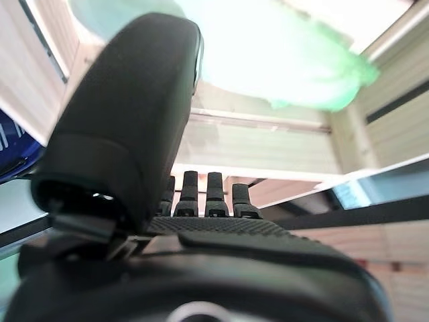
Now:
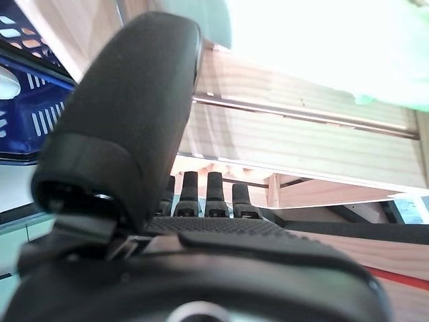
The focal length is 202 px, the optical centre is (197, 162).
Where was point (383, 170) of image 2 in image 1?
[304, 162]
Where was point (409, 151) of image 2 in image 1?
[324, 145]
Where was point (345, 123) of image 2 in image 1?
[270, 125]
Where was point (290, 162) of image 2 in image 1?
[226, 161]
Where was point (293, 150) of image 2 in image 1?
[228, 151]
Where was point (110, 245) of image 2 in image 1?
on the gripper
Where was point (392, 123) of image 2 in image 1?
[308, 122]
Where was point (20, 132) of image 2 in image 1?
out of view
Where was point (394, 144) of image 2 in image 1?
[311, 140]
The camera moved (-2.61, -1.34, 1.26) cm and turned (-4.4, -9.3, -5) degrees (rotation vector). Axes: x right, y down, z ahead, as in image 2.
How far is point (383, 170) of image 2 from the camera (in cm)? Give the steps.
In image 1: (304, 162)
Lens distortion: small
With the camera's turn undone = (304, 162) rotated by (4.4, 9.3, 5) degrees = (351, 158)
Shift in x = 351 − 383 = -32 px
Pixels from centre = 351 − 197 = 154 px
Depth = (focal length × move right − pixels from centre × move ahead) ÷ shift = (202 × (-2.61) − 154 × 1.26) ÷ (-32) = (-527.22 − 194.04) ÷ (-32) = -721.26 ÷ (-32) = 22.5 cm
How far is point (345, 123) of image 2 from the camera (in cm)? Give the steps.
In image 1: (270, 125)
Lens distortion: small
With the camera's turn undone = (270, 125) rotated by (4.4, 9.3, 5) degrees = (315, 114)
Shift in x = 315 − 345 = -30 px
Pixels from centre = 315 − 197 = 118 px
Depth = (focal length × move right − pixels from centre × move ahead) ÷ shift = (202 × (-2.61) − 118 × 1.26) ÷ (-30) = (-527.22 − 148.68) ÷ (-30) = -675.9 ÷ (-30) = 22.5 cm
